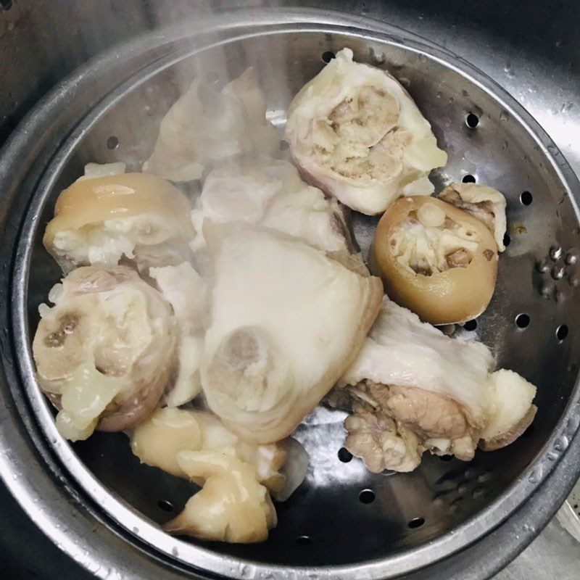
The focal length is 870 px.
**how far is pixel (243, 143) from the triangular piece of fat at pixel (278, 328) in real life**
11.7 centimetres

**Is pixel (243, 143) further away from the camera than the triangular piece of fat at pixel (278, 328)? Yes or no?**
yes

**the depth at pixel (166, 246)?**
40.3 centimetres

